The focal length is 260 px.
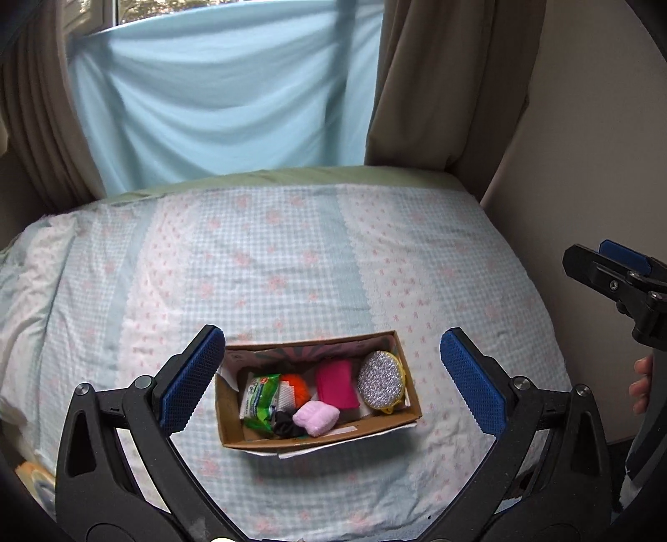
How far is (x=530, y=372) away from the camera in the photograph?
0.463 meters

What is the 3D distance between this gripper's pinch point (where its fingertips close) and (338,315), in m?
0.431

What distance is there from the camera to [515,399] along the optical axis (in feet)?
0.199

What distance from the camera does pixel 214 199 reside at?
2.367ft

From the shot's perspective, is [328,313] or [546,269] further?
[546,269]

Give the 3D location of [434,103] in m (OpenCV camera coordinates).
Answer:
(0.335, -0.510, 0.706)

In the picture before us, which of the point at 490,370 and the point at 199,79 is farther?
the point at 199,79

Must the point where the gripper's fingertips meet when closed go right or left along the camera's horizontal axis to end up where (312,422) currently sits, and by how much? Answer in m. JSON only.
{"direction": "left", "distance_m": 0.033}

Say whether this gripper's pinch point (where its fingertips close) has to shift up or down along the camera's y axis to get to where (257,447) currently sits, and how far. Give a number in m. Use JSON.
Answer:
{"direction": "down", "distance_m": 0.246}

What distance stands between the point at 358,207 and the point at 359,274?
234 millimetres

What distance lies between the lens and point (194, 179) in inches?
39.77

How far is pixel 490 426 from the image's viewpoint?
0.212 ft

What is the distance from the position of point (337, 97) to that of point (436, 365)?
0.967m

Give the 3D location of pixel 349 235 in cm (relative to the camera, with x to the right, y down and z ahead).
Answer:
(4.2, -5.3, 68.8)

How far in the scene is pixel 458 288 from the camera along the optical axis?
615 millimetres

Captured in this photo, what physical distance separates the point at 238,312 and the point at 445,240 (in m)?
0.593

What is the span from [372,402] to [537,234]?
837 mm

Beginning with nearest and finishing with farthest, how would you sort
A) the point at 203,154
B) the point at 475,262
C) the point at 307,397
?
the point at 307,397
the point at 475,262
the point at 203,154

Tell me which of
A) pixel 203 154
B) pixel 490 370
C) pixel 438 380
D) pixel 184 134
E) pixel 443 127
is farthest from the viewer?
pixel 203 154

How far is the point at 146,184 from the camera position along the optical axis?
948mm

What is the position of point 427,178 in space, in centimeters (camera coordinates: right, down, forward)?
(35.7, -29.4, 90.7)

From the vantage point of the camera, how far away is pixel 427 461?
0.353 m

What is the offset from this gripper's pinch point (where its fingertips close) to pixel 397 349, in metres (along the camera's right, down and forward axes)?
(0.110, 0.130, 0.290)

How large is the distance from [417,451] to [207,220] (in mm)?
775

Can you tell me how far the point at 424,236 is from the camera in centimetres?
71.1

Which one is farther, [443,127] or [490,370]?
[443,127]

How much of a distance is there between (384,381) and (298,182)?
64.1cm
